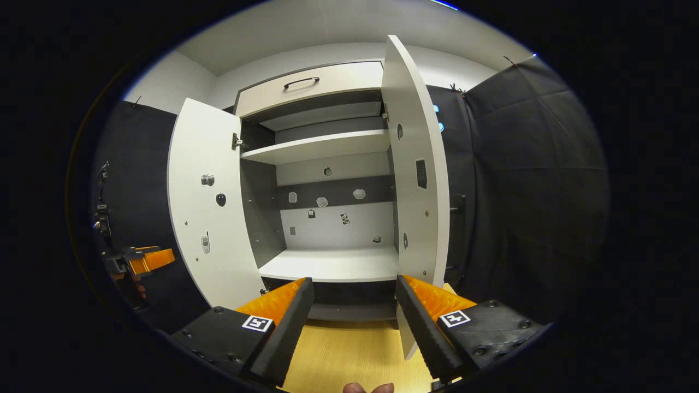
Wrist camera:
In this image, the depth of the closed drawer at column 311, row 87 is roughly 26.5 cm.
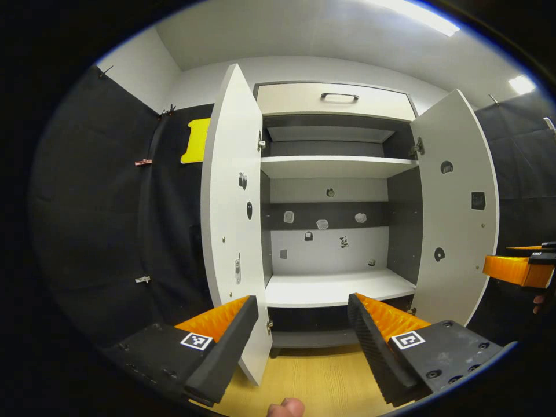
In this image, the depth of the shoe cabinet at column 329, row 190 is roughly 75.3 cm.
